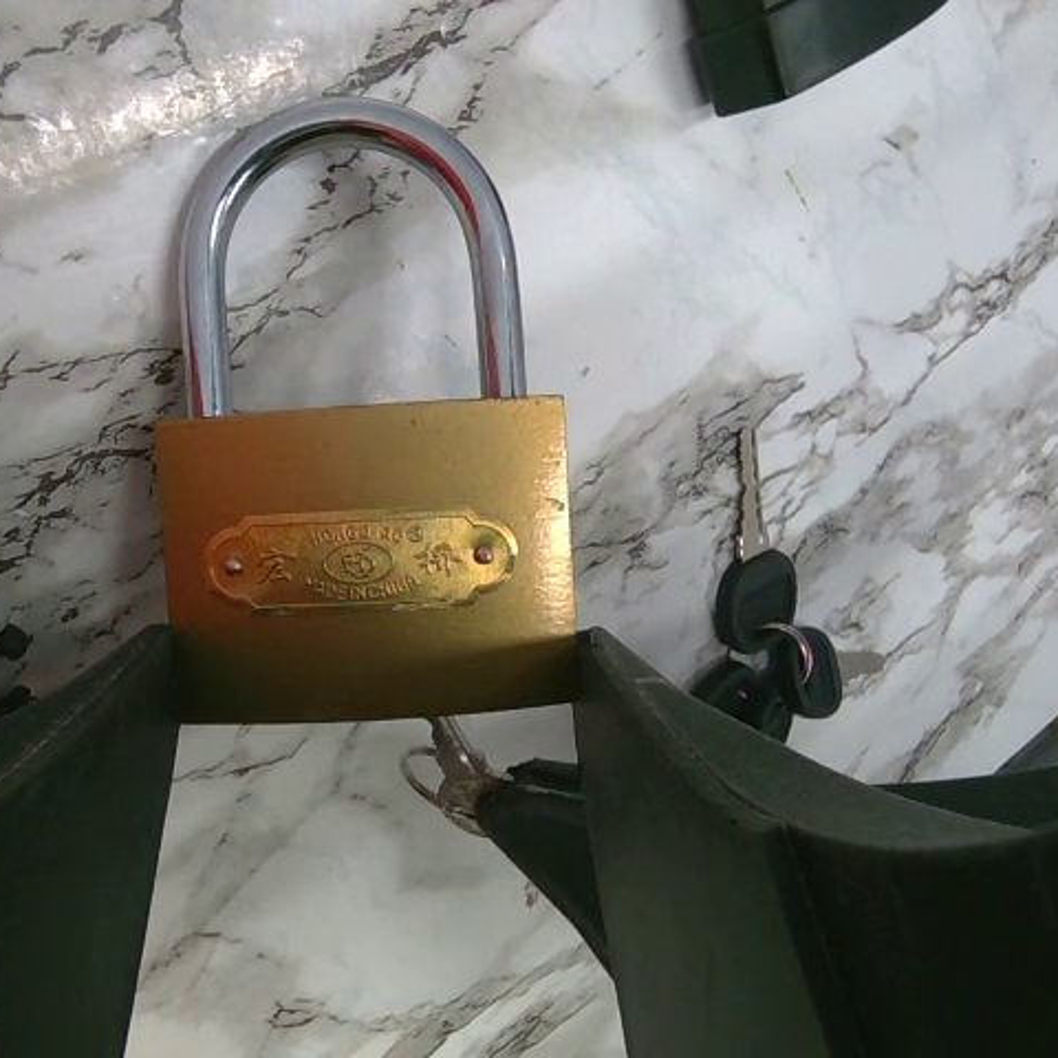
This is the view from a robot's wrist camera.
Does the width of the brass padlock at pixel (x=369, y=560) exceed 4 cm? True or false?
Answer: true
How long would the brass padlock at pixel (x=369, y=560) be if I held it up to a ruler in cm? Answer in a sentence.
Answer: It comes to about 10.1 cm.
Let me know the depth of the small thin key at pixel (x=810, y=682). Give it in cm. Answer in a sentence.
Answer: It's 24.7 cm away.
